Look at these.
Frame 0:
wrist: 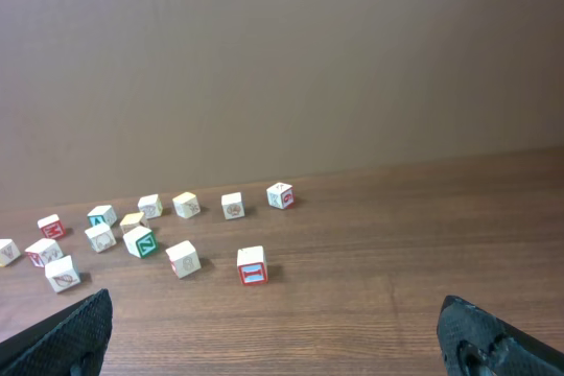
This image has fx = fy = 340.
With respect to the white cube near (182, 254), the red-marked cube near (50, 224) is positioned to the left in the frame.
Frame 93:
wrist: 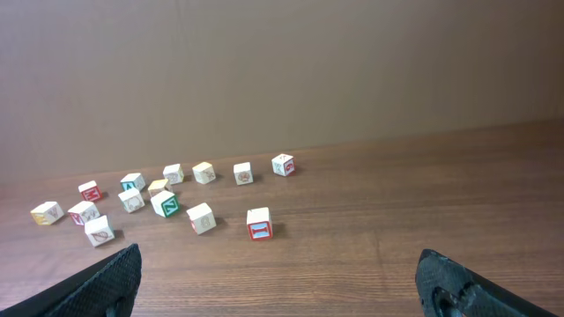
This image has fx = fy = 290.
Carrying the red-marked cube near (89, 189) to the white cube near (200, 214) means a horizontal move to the right in the frame.
